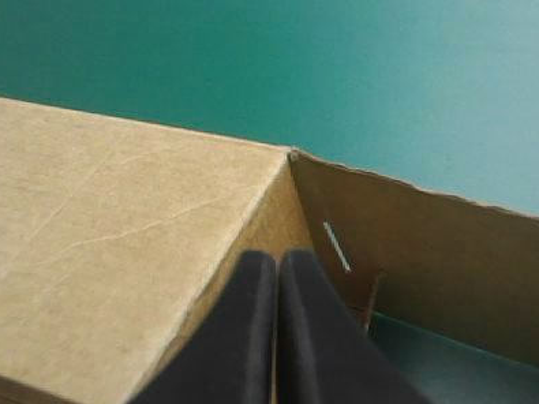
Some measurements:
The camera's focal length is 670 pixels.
The gripper needs to line up with the box at (37, 251); what side-to-side move does that take? Tell me briefly. Best guess: 6.9 centimeters left.
How far should I advance the hand so its fingertips are level with the box at (37, 251)? Tell me briefly. Around 6.9 centimeters to go.
